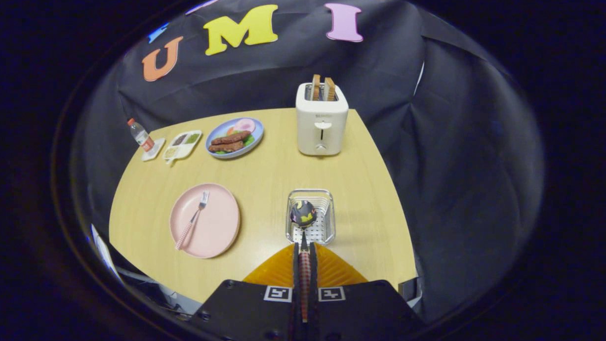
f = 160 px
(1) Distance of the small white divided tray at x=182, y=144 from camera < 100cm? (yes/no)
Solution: Yes.
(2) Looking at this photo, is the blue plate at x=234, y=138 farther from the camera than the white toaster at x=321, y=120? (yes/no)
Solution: Yes.
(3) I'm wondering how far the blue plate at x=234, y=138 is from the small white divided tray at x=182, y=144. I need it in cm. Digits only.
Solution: 26.3
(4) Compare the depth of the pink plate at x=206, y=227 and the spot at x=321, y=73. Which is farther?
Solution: spot at x=321, y=73
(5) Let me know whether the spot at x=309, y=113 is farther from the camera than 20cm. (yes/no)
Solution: Yes.
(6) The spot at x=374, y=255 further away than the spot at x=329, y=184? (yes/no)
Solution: No.
